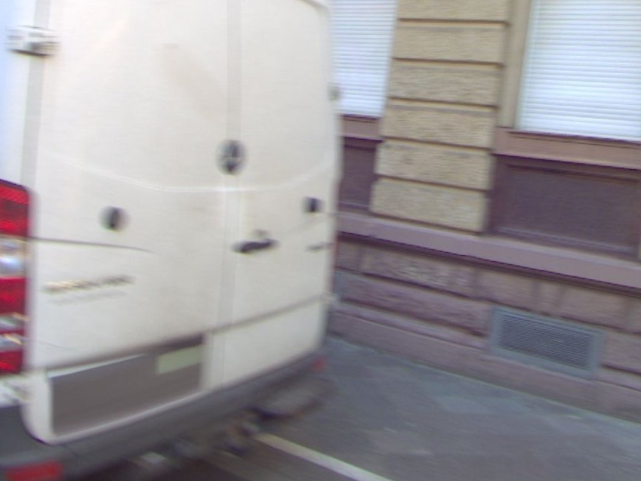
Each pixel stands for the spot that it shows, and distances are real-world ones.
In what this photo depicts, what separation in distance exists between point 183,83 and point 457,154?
130 inches

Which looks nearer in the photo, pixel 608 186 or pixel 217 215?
pixel 217 215

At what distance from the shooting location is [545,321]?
5.25m

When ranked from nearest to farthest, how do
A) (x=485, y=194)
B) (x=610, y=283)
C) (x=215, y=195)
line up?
(x=215, y=195)
(x=610, y=283)
(x=485, y=194)

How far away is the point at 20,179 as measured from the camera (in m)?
2.27

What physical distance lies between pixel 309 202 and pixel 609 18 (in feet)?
10.5

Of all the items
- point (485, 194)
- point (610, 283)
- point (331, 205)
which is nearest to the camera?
point (331, 205)

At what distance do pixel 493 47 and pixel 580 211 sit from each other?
4.37 ft

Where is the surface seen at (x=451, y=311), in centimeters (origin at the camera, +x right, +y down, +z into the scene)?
(99, 51, 560)

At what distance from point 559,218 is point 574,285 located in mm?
496

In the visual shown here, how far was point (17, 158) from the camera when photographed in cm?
227

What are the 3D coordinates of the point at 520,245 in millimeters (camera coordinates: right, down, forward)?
(1472, 35, 5388)

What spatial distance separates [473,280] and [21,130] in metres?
3.90

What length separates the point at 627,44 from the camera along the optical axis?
5.19m

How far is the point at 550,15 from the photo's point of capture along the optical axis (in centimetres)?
552

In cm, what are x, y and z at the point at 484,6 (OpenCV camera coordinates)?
(125, -171, 547)

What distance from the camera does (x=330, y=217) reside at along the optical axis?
144 inches

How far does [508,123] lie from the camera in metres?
5.53

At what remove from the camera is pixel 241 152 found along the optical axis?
295 cm

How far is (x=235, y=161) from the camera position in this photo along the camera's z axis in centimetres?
291

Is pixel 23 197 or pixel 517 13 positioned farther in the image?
pixel 517 13

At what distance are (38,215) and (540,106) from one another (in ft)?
13.9
